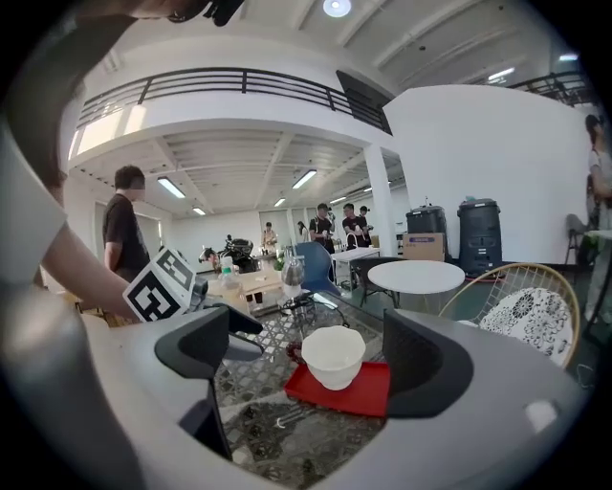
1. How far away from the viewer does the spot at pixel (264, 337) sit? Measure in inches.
15.1 inches
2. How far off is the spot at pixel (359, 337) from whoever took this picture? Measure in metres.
0.218 metres
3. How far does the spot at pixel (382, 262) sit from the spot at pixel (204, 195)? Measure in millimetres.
4983 millimetres
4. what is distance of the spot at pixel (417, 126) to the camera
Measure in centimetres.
195.5 centimetres
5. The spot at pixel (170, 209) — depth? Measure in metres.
4.057 metres
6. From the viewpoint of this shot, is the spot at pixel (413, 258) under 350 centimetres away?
Yes
